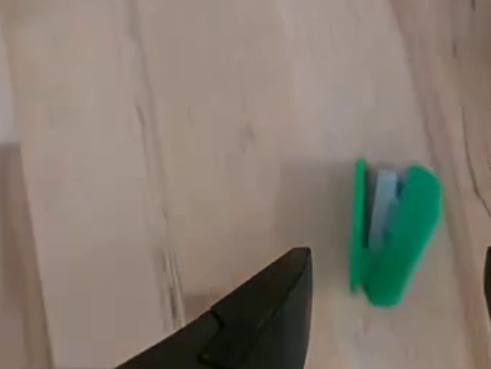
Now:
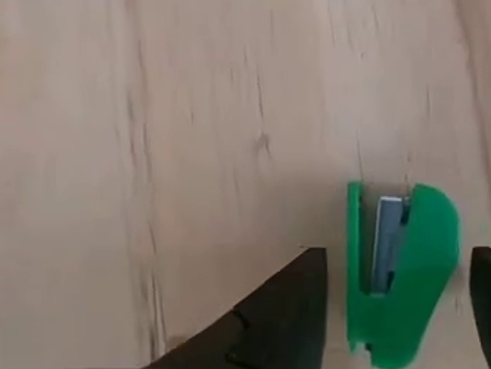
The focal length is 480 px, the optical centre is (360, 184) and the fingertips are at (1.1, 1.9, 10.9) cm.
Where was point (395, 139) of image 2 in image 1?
[354, 124]
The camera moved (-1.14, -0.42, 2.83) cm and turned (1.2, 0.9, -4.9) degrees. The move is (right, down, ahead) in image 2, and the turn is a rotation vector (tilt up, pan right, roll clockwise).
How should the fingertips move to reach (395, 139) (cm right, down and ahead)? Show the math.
In image 1: (354, 124)
Lens distortion: small
With the camera's turn undone = (354, 124) rotated by (-1.2, -0.9, 4.9) degrees = (351, 134)
Parallax in x = 351 - 395 = -44 px
Pixels from centre = 351 - 360 = -9 px
Depth = (focal length * move right - pixels from centre * move ahead) / parallax = (480 * (-1.14) - (-9) * 2.83) / (-44) = (-547.2 - (-25.47)) / (-44) = -521.73 / (-44) = 11.9 cm
Right of the camera = (x - centre x) * depth / focal length = (395 - 360) * 11.9 / 480 = 0.9 cm
Down from the camera = (y - centre y) * depth / focal length = (139 - 184) * 11.9 / 480 = -1.1 cm
Offset = (right, down, depth) - fingertips = (0.9, -1.1, 11.9) - (1.1, 1.9, 10.9) = (-0.2, -3.0, 1.0) cm
Between the fingers? no
